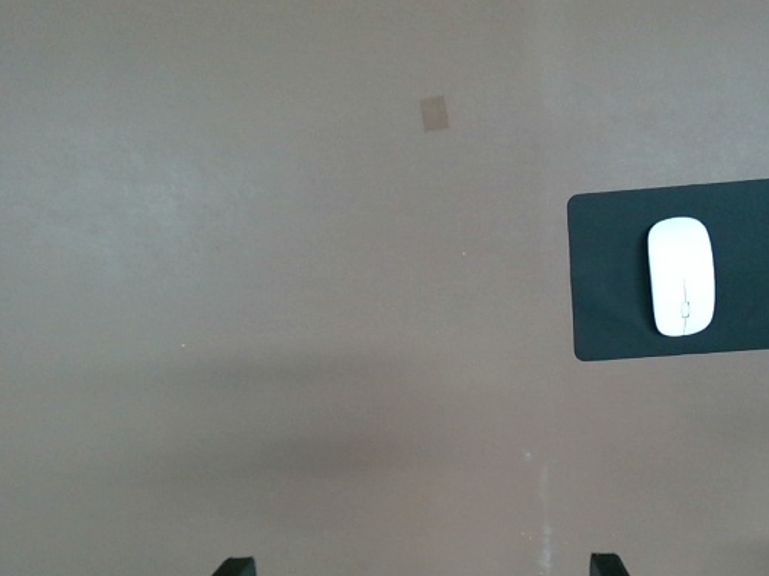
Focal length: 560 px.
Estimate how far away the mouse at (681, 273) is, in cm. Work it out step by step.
Real span ≈ 10.9 cm
Edge pixels: (676, 218), (688, 334)
Apparent span = √((688 − 676)² + (334 − 218)²) = 117 px
Depth = focal length × real span ÷ apparent span = 560 × 10.9 ÷ 117 = 52.2 cm
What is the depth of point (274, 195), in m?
0.55
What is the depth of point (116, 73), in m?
0.53
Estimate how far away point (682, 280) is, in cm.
52.3
